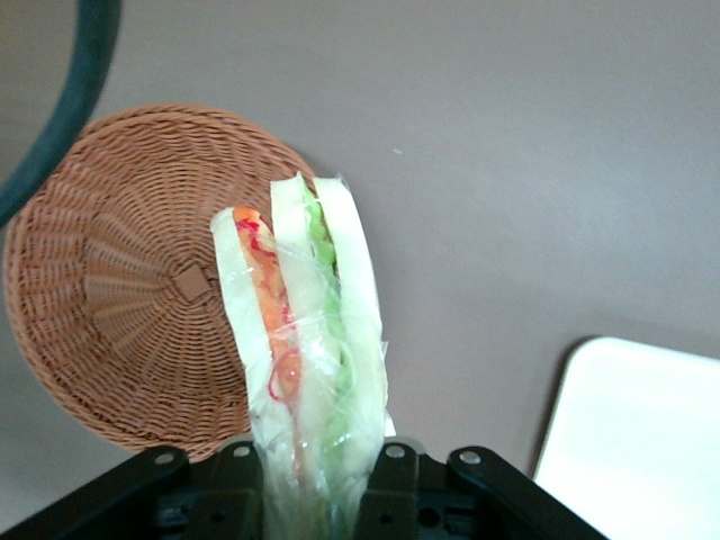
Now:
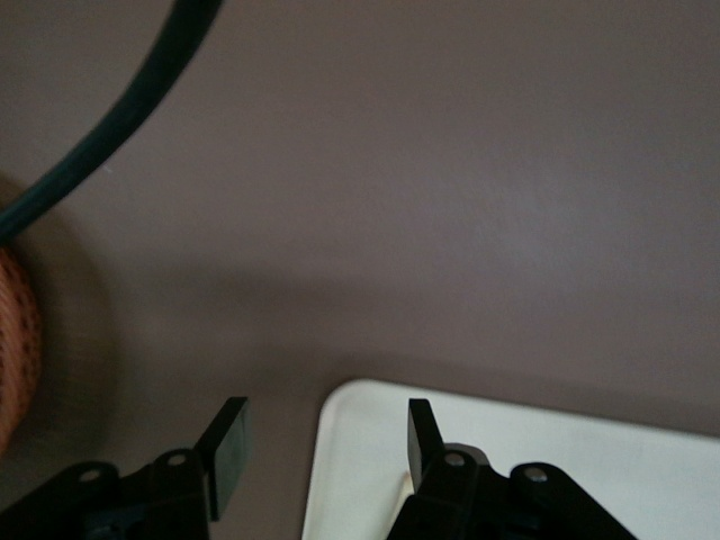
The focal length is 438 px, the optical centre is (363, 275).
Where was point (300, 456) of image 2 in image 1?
[538, 399]
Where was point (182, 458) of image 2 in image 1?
on the gripper
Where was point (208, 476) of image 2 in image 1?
on the gripper
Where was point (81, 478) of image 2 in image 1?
on the gripper
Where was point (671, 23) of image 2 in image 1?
out of view
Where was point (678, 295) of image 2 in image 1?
out of view
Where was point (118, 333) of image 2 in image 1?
[392, 291]
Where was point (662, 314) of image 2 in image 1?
out of view
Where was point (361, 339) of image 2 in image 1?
[601, 305]
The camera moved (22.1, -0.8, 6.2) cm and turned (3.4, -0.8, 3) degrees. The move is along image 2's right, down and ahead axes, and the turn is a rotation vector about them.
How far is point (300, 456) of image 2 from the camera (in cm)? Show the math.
In image 1: (538, 399)
Lens distortion: small
Corrected for the turn = (538, 399) rotated by (-3.4, 0.8, -3) degrees = (556, 419)
Parallax in x = 556 - 300 = 256 px
Pixels from centre = 556 - 363 = 193 px
Depth = (focal length * move right - pixels from centre * move ahead) / parallax = (438 * 22.1 - 193 * 6.2) / 256 = (9679.8 - 1196.6) / 256 = 8483.2 / 256 = 33.1 cm
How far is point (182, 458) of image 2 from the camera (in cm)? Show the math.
In image 1: it moves with the camera, so can't triangulate
Depth by eye ≈ 11.3 cm
